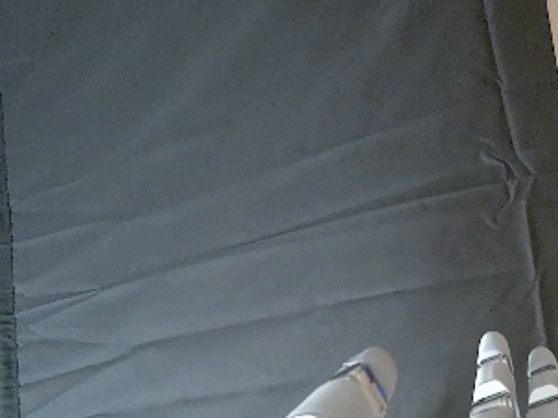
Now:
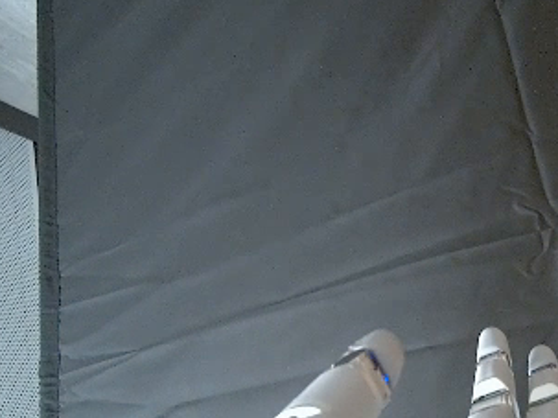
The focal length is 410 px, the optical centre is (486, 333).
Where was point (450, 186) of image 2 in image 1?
[418, 133]
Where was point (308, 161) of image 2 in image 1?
[273, 100]
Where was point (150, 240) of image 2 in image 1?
[107, 176]
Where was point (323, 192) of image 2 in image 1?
[288, 133]
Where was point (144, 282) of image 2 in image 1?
[102, 220]
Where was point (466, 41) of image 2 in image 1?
out of view
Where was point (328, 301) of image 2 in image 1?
[294, 244]
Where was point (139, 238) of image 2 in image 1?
[95, 174]
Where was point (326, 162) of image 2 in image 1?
[292, 102]
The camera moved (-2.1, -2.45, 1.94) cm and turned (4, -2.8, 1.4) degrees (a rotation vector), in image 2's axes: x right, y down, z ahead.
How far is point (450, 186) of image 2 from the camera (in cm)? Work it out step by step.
In image 1: (418, 133)
Lens distortion: small, but non-square pixels can throw off triangulation
Depth ≈ 54.5 cm
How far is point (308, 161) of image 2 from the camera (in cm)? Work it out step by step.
In image 1: (273, 100)
Lens distortion: small, but non-square pixels can throw off triangulation
Depth ≈ 58.3 cm
